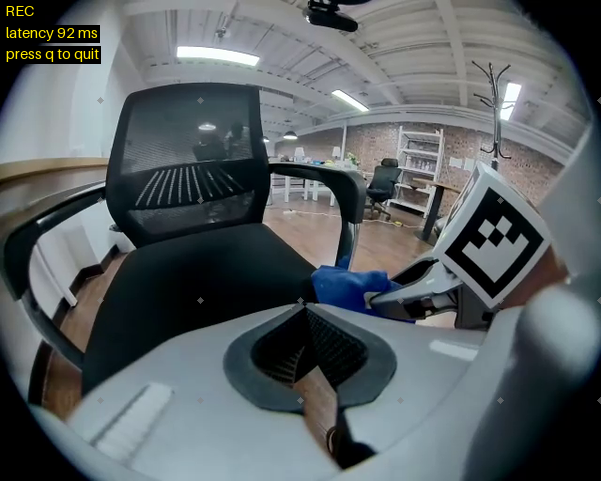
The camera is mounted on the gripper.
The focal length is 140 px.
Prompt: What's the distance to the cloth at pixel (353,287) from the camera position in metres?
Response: 0.18

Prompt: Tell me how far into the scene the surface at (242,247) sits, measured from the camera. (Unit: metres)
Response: 0.37

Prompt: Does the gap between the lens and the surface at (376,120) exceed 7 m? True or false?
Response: false

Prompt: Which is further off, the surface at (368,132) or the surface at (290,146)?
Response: surface at (290,146)

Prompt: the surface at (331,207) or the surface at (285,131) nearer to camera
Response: surface at (331,207)

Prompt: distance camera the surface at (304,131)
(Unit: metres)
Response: 5.06

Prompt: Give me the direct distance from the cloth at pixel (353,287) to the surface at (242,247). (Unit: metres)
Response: 0.30

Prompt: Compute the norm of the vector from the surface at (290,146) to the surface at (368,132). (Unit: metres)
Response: 2.87

